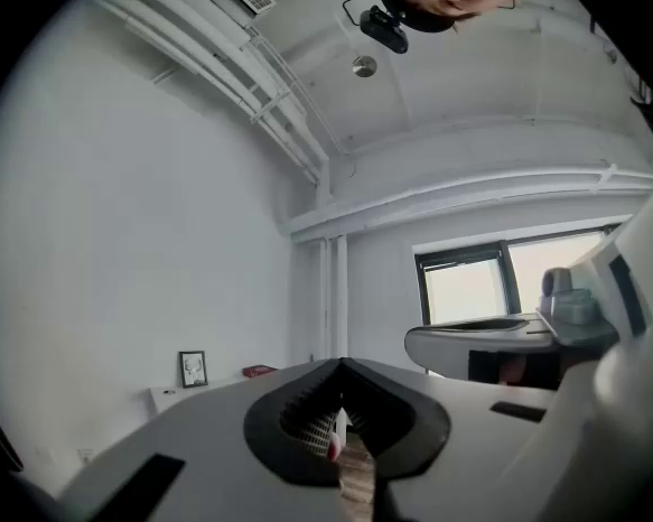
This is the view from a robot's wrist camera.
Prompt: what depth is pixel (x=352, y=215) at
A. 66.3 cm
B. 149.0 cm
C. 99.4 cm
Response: B.

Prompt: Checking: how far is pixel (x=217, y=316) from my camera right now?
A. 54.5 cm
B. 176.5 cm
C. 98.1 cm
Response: C.

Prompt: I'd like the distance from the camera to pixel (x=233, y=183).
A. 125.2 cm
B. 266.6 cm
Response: A.

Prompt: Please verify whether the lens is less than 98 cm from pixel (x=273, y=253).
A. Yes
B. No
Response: B.

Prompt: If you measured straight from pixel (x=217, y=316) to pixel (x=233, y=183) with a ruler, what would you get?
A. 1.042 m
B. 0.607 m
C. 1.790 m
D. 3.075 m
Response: A.

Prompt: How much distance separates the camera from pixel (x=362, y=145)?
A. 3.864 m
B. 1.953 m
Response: B.

